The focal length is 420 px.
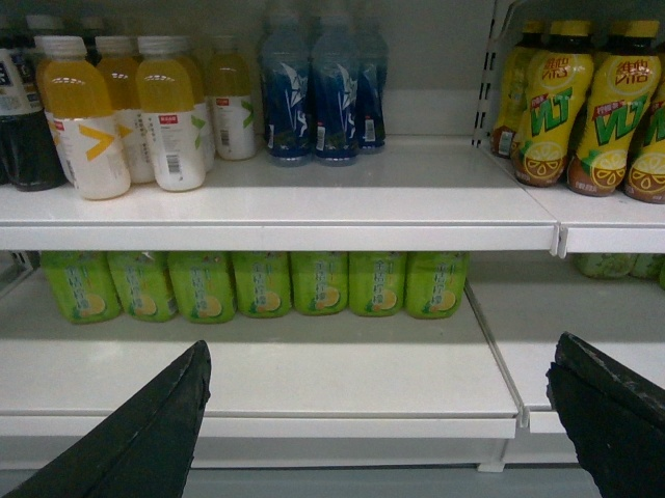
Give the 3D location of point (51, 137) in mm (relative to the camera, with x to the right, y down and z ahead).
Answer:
(-390, -159, 555)

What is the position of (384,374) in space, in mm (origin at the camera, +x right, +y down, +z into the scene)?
(66, 183, 640)

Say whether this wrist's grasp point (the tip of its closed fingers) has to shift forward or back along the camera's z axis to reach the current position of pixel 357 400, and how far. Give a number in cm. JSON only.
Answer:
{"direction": "forward", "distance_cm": 49.9}

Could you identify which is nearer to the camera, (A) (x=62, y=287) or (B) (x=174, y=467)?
(B) (x=174, y=467)

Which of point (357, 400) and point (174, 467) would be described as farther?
point (357, 400)

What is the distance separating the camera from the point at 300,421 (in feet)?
1.896

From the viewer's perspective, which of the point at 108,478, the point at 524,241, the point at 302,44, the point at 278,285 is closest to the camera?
the point at 108,478

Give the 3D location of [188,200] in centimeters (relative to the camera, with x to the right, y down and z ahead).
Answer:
(-19.8, -7.1, 53.7)

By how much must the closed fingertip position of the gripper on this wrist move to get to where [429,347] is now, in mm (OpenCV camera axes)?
(136, 129, 587)

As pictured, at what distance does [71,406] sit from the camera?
1.911ft

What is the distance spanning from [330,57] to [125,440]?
0.618 m

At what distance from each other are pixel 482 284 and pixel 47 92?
2.493ft

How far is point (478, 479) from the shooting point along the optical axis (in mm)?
677

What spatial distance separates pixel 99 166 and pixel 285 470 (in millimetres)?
544

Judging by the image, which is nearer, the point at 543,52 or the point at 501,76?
the point at 543,52

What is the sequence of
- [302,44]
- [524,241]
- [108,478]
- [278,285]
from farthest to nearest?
[278,285]
[302,44]
[524,241]
[108,478]

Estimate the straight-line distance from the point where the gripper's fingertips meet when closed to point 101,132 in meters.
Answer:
0.524

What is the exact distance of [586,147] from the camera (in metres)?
0.545

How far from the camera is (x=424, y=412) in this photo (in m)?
0.585

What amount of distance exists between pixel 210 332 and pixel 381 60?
532 mm

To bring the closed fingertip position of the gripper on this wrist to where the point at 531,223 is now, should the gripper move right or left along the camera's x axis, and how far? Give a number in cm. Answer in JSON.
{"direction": "right", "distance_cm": 21.6}

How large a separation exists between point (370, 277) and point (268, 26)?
0.418 metres

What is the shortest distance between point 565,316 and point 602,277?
174mm

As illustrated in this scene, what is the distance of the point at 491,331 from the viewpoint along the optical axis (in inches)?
28.17

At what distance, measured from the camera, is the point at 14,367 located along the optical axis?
641 mm

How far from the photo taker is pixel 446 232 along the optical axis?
488mm

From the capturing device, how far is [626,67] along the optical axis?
484mm
